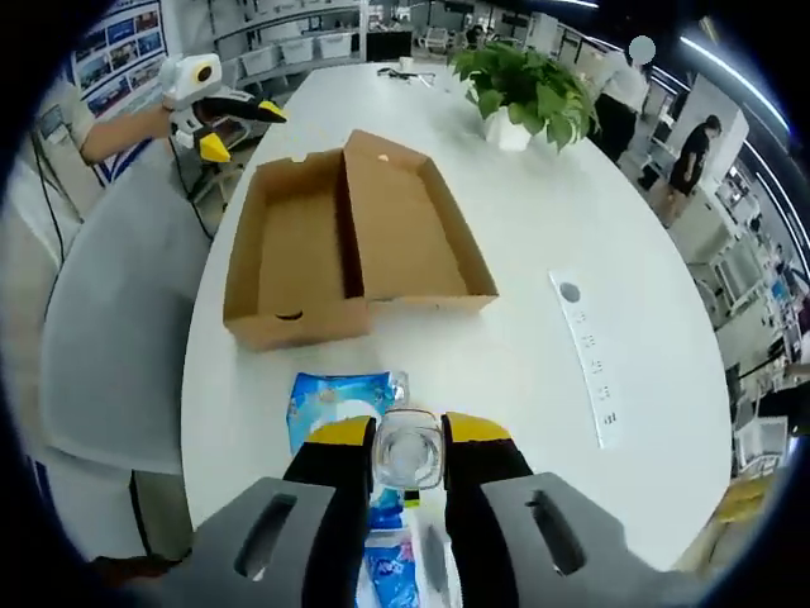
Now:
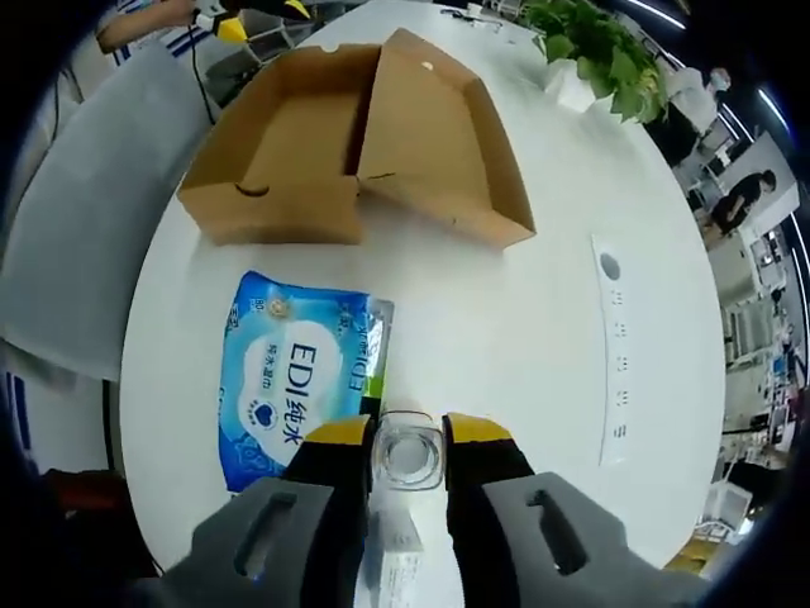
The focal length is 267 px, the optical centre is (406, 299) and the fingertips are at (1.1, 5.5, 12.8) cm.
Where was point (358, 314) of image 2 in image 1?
[387, 388]
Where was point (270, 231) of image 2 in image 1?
[304, 338]
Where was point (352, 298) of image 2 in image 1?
[381, 377]
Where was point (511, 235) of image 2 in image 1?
[483, 302]
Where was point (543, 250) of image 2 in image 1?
[510, 300]
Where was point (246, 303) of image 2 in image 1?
[301, 397]
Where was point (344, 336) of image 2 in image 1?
[380, 404]
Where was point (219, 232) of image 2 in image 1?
[259, 343]
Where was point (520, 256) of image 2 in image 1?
[494, 311]
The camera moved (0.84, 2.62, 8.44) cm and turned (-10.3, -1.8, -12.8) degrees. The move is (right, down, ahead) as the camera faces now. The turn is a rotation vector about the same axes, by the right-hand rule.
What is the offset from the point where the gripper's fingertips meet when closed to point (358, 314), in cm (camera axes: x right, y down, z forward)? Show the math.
Match in image 1: (387, 388)
Lens distortion: too large to triangulate
Estimated depth: about 18.6 cm
Right of the camera = (x - centre x) * depth / focal length = (358 - 406) * 18.6 / 267 = -3.3 cm
Down from the camera = (y - centre y) * depth / focal length = (314 - 299) * 18.6 / 267 = 1.0 cm
From the fingertips = (right, down, depth) - fingertips = (-3.3, 1.0, 18.6) - (1.1, 5.5, 12.8) = (-4.4, -4.5, 5.8) cm
Is that point where the fingertips would close? no
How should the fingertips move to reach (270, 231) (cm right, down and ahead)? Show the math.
Match in image 1: (304, 338)
Lens distortion: too large to triangulate
Estimated depth: about 20.7 cm
Right of the camera: about -11.9 cm
Down from the camera: about -6.0 cm
From the fingertips = (right, down, depth) - fingertips = (-11.9, -6.0, 20.7) - (1.1, 5.5, 12.8) = (-13.0, -11.5, 7.9) cm
Is that point where the fingertips would close? no
